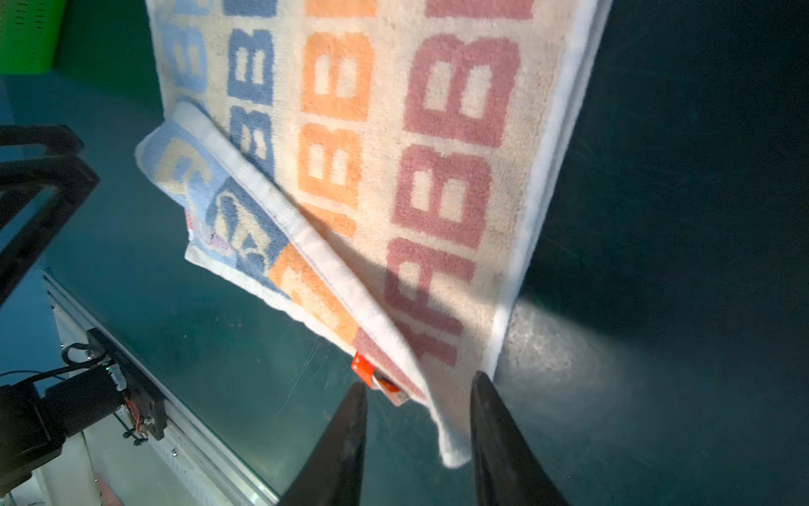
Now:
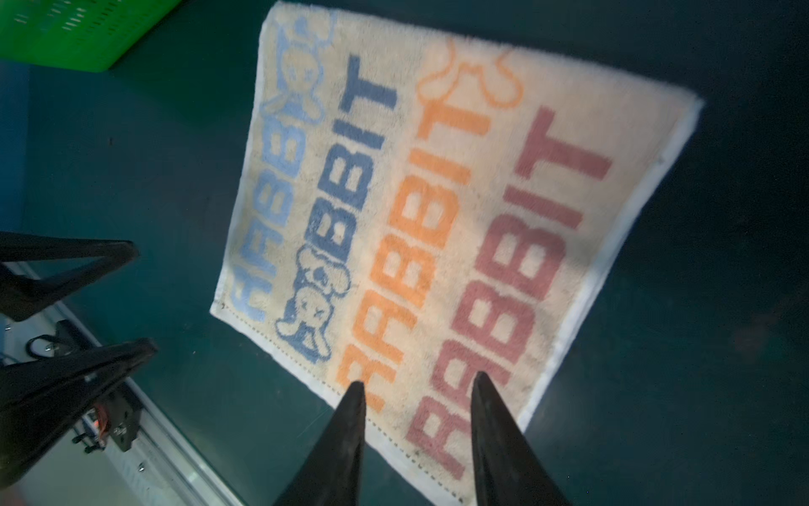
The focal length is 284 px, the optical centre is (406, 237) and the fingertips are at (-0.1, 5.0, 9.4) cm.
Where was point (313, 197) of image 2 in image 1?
[227, 110]
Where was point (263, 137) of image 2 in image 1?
[167, 53]
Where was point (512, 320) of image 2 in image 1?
[461, 184]
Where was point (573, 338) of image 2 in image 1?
[552, 186]
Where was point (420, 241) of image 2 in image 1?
[340, 119]
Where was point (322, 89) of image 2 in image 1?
out of view
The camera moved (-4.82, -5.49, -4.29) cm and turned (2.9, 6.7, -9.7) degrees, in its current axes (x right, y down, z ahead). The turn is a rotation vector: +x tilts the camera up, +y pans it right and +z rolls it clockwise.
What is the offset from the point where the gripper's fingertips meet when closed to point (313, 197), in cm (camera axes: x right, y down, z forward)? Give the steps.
Match in image 1: (227, 110)
Lens distortion: small
Without the rotation = (227, 110) rotated by (-2.9, -6.7, 9.7) degrees = (207, 85)
Shift in y = 85 - 197 = -112 px
Pixels from centre = 85 - 237 = -152 px
Depth = (focal length * move down - pixels from centre * move ahead) / shift = (284 * (-5.49) - (-152) * (-4.29)) / (-112) = (-1559.16 - 652.08) / (-112) = -2211.24 / (-112) = 19.7 cm
Right of the camera ≈ -6.4 cm
Down from the camera ≈ -2.6 cm
From the fingertips = (right, down, depth) - fingertips = (-6.4, -2.6, 19.7) - (-0.1, 5.0, 9.4) = (-6.3, -7.6, 10.3) cm
Between the fingers? no
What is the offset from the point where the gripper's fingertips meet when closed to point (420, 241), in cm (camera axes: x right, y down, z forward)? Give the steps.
Match in image 1: (340, 119)
Lens distortion: small
Without the rotation = (340, 119) rotated by (-2.9, -6.7, 9.7) degrees = (326, 120)
Shift in y = 120 - 241 = -121 px
Pixels from centre = 120 - 237 = -117 px
Depth = (focal length * move down - pixels from centre * move ahead) / shift = (284 * (-5.49) - (-117) * (-4.29)) / (-121) = (-1559.16 - 501.93) / (-121) = -2061.09 / (-121) = 17.0 cm
Right of the camera = (x - centre x) * depth / focal length = (420 - 406) * 17.0 / 284 = 0.8 cm
Down from the camera = (y - centre y) * depth / focal length = (241 - 237) * 17.0 / 284 = 0.2 cm
From the fingertips = (right, down, depth) - fingertips = (0.8, 0.2, 17.0) - (-0.1, 5.0, 9.4) = (0.9, -4.8, 7.6) cm
Between the fingers? no
